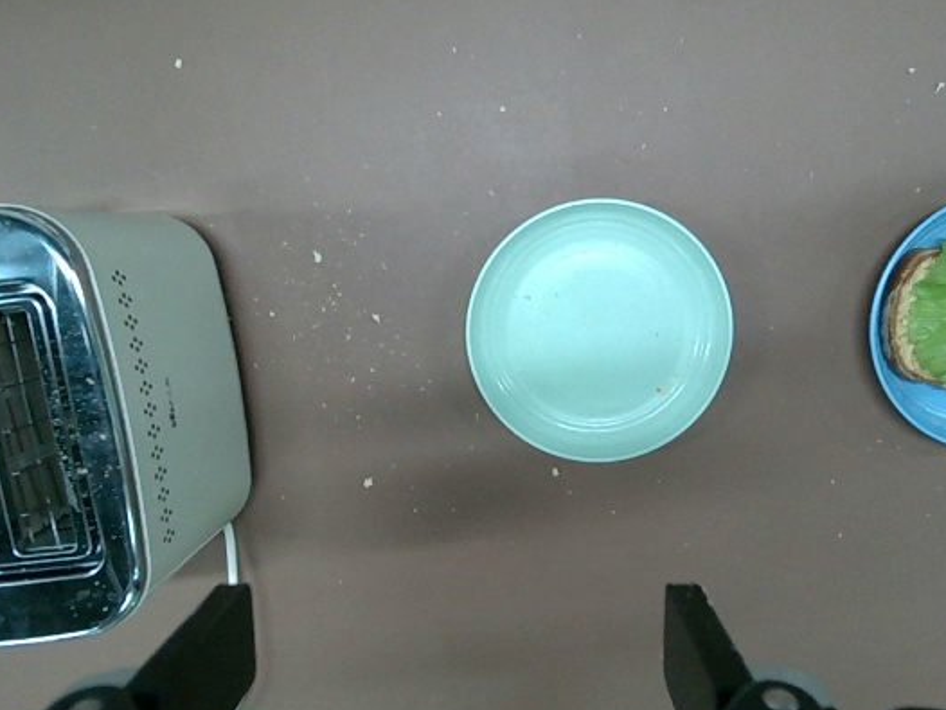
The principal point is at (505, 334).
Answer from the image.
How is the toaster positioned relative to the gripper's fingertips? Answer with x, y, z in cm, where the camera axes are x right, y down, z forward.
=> (-21.9, -6.7, 20.7)
